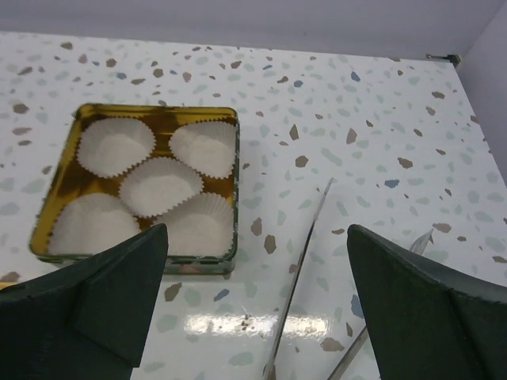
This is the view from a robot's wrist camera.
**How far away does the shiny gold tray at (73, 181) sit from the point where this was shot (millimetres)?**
approximately 306mm

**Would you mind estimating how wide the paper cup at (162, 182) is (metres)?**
approximately 0.071m

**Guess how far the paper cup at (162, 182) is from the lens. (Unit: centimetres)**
approximately 31.7cm

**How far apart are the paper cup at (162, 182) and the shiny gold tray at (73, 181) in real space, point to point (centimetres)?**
approximately 8.7cm

